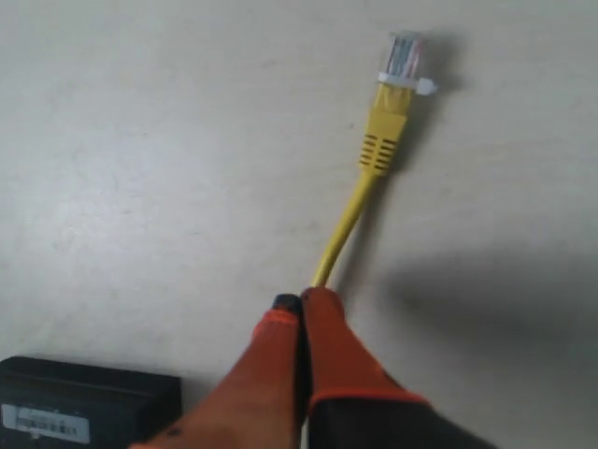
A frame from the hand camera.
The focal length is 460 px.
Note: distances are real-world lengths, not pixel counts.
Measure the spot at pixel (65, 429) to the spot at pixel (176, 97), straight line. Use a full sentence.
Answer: The vector from the spot at pixel (65, 429) to the spot at pixel (176, 97) has a length of 11.8 cm.
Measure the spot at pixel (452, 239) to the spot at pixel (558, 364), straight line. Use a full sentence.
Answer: The vector from the spot at pixel (452, 239) to the spot at pixel (558, 364) has a length of 4.4 cm.
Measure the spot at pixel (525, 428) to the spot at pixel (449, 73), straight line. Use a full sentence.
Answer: The vector from the spot at pixel (525, 428) to the spot at pixel (449, 73) has a length of 10.5 cm.
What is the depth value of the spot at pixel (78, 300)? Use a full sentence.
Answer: The camera is separated from the spot at pixel (78, 300) by 18.3 cm.
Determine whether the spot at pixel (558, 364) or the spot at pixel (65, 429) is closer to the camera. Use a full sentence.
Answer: Of the spot at pixel (558, 364) and the spot at pixel (65, 429), the shallower in depth is the spot at pixel (558, 364).
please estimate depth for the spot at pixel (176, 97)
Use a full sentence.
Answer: The depth of the spot at pixel (176, 97) is 16.3 cm.
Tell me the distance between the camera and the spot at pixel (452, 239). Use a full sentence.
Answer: The camera sees the spot at pixel (452, 239) at a depth of 13.7 cm.
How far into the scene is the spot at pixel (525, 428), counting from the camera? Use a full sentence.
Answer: The distance from the camera to the spot at pixel (525, 428) is 13.4 cm.
